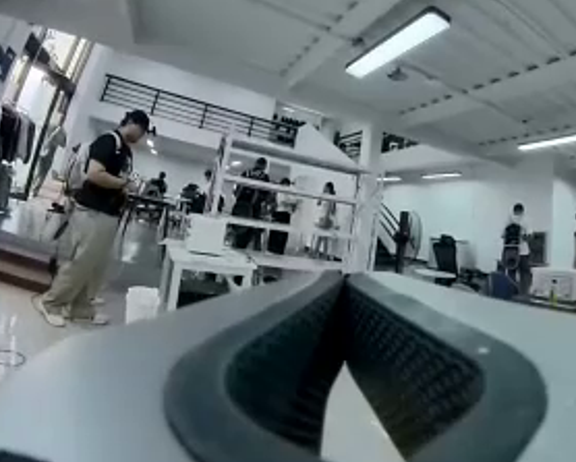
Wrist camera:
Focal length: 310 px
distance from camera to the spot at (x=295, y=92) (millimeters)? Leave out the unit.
3834
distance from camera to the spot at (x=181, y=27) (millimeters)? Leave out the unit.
2887
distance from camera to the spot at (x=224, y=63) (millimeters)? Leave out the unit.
3504
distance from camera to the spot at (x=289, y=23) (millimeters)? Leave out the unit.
2486
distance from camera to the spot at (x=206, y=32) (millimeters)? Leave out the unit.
2905
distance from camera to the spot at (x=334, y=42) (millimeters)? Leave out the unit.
2428
